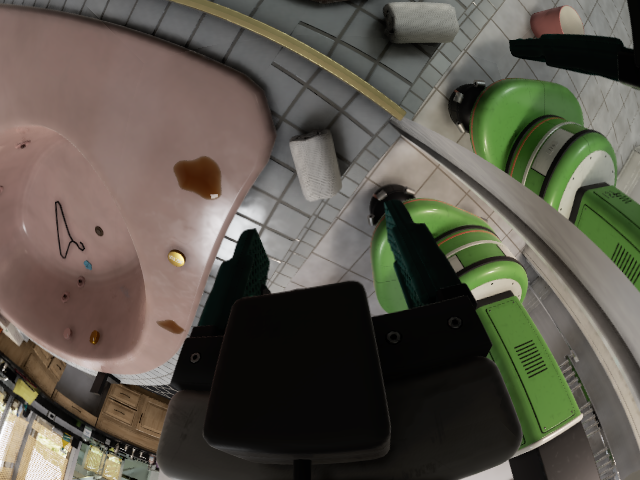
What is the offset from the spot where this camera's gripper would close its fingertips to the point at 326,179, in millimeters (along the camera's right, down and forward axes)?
(6, -73, 169)

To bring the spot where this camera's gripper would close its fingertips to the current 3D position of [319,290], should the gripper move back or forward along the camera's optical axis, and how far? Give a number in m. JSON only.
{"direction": "back", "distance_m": 0.103}

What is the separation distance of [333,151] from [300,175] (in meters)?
0.05

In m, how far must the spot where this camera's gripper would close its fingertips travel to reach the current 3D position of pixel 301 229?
0.28

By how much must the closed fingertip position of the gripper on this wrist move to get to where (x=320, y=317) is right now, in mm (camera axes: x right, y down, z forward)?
(-2, 19, -109)

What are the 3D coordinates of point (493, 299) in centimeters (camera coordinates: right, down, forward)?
(49.1, 16.8, 61.3)

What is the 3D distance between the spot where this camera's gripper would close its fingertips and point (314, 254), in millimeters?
998

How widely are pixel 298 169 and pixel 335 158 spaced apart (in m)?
0.05

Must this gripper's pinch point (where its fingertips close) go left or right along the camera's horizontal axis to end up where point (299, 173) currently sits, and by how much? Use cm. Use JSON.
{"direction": "left", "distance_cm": 2.8}

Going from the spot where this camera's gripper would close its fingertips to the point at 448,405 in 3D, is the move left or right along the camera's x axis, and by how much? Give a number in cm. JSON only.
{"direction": "right", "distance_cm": 2.6}

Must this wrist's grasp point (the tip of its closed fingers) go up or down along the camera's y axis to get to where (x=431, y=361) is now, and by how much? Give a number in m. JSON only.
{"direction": "down", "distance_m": 0.034}

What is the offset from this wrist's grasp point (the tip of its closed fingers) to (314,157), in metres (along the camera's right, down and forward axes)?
(-0.009, -0.097, 0.152)

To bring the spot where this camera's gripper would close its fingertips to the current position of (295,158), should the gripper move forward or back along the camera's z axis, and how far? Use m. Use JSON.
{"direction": "forward", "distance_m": 0.159}

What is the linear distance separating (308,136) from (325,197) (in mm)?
83

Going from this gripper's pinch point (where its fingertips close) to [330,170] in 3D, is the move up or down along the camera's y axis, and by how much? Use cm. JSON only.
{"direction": "up", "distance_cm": 8.5}

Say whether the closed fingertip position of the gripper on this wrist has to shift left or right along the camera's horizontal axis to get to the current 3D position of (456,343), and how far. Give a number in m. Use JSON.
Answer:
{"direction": "right", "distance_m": 0.033}

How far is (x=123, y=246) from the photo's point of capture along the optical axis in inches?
37.67

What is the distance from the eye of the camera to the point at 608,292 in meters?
0.10

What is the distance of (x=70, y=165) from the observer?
0.71m

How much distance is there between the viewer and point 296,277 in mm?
1230
